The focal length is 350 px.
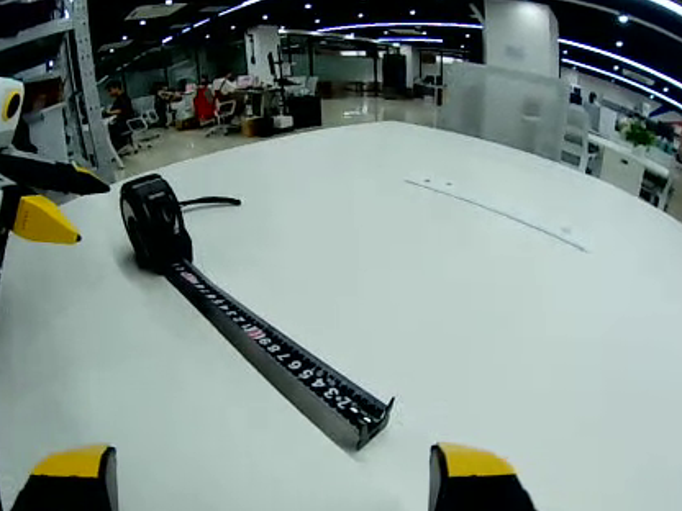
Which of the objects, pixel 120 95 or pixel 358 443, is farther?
pixel 120 95

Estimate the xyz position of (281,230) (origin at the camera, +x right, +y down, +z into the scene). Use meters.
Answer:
(-0.065, -0.028, 0.377)

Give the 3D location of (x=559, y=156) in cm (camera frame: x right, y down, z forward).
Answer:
(70.1, -32.0, 90.6)

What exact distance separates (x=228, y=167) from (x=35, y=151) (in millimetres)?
893

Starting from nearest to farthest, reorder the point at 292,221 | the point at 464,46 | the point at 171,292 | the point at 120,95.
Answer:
the point at 171,292 < the point at 292,221 < the point at 120,95 < the point at 464,46

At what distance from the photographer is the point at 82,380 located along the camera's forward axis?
17.6 centimetres

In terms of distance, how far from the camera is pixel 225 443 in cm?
15.6

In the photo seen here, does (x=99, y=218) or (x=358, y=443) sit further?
(x=99, y=218)

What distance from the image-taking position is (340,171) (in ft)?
1.905

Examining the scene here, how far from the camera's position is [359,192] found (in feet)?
1.597

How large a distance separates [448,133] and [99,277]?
101.3 centimetres

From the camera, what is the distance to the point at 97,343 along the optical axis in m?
0.210

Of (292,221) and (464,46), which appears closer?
(292,221)

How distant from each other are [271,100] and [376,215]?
4.817 metres

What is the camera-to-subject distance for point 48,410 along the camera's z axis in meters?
0.148

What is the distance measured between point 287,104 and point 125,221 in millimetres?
4820

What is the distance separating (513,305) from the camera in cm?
27.3

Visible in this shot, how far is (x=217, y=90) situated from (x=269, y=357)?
538.5cm

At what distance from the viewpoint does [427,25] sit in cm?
532.4

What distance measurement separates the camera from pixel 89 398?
165mm

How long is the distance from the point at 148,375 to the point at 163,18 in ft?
21.623

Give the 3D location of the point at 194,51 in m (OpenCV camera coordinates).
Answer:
(-2.470, -3.853, 5.177)

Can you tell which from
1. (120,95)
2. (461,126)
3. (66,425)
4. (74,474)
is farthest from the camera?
(120,95)
